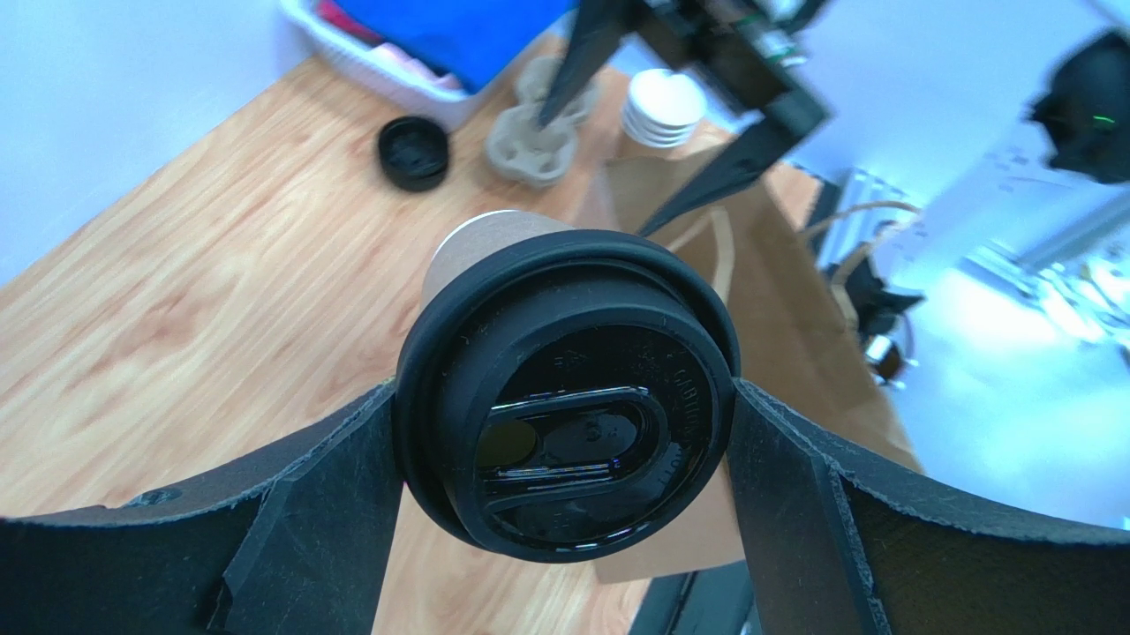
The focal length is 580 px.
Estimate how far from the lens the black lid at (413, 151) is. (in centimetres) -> 70.1
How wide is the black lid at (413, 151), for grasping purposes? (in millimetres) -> 85
